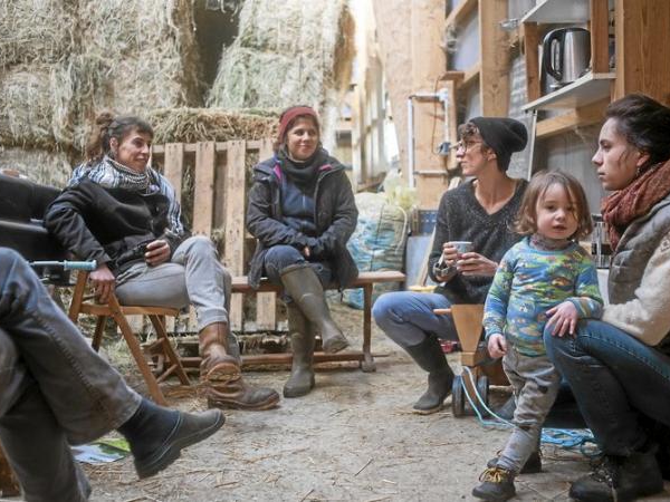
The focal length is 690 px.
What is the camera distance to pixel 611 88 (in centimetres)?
307

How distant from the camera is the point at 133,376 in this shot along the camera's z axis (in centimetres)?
425

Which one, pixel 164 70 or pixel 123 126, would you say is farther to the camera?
pixel 164 70

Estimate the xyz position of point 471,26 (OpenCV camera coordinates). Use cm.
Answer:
(134, -221, 671)

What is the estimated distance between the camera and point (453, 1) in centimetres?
748

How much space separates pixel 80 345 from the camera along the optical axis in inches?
68.4

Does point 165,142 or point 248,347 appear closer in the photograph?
point 248,347

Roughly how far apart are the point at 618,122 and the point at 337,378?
2.54 m

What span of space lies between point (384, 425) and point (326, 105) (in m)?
4.64

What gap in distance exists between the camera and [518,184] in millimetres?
3296

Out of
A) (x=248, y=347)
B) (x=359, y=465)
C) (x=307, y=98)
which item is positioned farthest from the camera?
(x=307, y=98)

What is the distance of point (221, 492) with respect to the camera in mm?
2359

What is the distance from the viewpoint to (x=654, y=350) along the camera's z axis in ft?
6.59

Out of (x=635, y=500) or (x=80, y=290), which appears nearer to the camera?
(x=635, y=500)

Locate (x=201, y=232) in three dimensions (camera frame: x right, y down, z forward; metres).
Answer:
(-1.08, -0.15, 5.61)

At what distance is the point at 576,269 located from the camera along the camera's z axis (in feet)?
7.43

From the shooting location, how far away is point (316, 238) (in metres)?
4.19

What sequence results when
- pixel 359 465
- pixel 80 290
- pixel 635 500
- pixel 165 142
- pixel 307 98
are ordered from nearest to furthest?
pixel 635 500
pixel 359 465
pixel 80 290
pixel 165 142
pixel 307 98

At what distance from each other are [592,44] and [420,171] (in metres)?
4.10

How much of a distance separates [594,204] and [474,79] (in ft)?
9.29

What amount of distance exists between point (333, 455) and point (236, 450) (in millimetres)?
412

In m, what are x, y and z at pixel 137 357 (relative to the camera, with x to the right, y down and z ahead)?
(-0.94, 0.51, 3.32)

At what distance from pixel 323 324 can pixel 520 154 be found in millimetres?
2169
